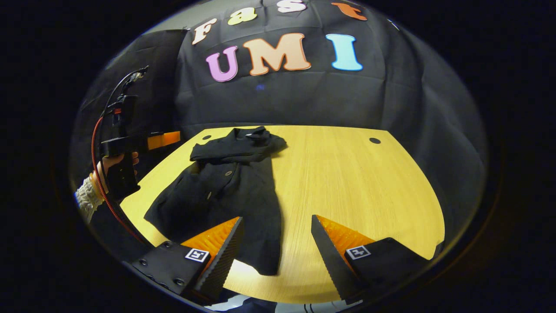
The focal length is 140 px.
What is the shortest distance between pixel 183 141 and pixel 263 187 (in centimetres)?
122.6

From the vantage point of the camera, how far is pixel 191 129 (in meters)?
1.063

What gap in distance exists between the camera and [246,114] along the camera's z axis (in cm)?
85.7

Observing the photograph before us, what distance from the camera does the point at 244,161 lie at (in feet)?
1.426

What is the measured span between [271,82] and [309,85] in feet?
0.713

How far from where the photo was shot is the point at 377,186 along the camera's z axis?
0.306 m

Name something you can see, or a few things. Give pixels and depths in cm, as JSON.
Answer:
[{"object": "whole black button-front jacket", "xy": [230, 191], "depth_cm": 34.6}, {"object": "wooden table", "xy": [347, 182], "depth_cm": 33.9}]

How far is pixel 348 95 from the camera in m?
0.579

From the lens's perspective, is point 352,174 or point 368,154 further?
point 368,154

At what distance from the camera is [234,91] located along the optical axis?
0.767 m

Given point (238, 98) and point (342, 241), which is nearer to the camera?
point (342, 241)

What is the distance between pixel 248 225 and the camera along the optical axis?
271mm

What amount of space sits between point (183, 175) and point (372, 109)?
91.9 cm

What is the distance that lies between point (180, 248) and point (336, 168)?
41.3cm

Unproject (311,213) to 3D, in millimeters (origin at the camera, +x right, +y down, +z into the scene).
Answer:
(79, 104, 284)

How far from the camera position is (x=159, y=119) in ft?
2.691

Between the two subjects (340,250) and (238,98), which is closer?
(340,250)

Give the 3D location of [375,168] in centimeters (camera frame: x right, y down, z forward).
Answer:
(31.1, -0.6, 36.0)
